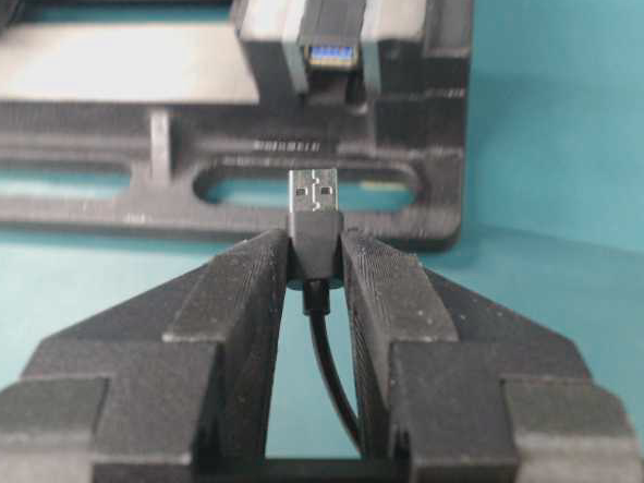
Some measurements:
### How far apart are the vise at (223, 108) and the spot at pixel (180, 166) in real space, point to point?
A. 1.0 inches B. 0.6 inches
A.

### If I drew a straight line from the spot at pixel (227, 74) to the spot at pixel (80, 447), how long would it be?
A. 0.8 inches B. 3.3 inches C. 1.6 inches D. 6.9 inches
D.

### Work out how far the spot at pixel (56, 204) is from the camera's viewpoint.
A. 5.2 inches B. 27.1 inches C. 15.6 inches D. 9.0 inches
D.

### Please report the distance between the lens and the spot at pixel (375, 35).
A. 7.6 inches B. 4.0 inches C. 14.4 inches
A.

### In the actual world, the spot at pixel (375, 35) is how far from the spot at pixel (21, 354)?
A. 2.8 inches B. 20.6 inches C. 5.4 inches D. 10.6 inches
C.

